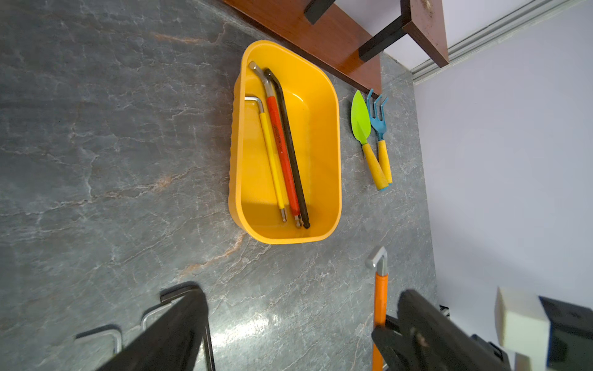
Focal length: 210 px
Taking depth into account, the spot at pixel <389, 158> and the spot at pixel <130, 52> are 53.1 centimeters apart.
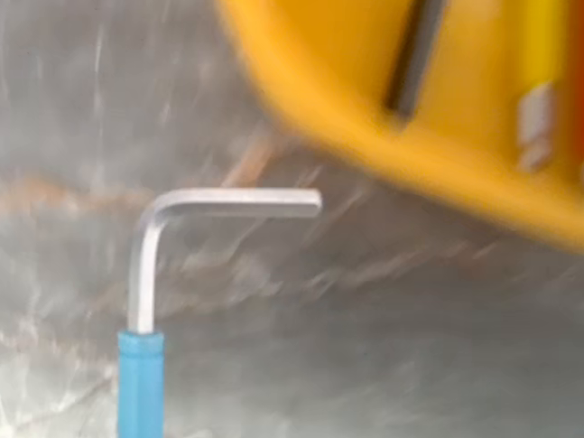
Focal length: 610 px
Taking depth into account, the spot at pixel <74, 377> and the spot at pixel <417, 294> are 9.6 centimeters apart.
